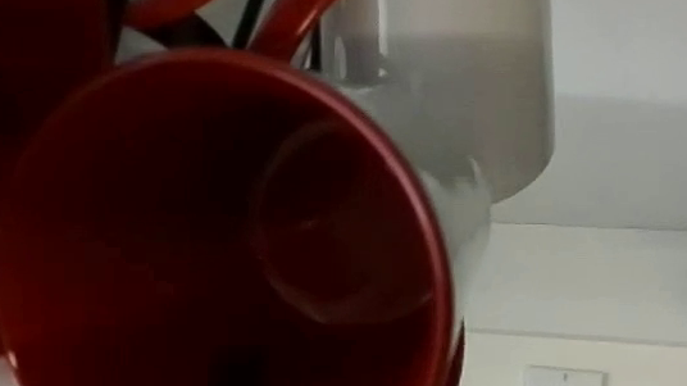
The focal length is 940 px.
Please report the distance between the lens and point (187, 309). Use mm. Tell me briefly.
Answer:
221 millimetres, roughly.
Please report the distance between the lens and point (35, 385). Use mm. Tell me briefly.
Answer:
180 millimetres, roughly.
Please report the distance between the lens and point (335, 327). Use mm. Tell me briefly.
Answer:
240 millimetres, roughly.
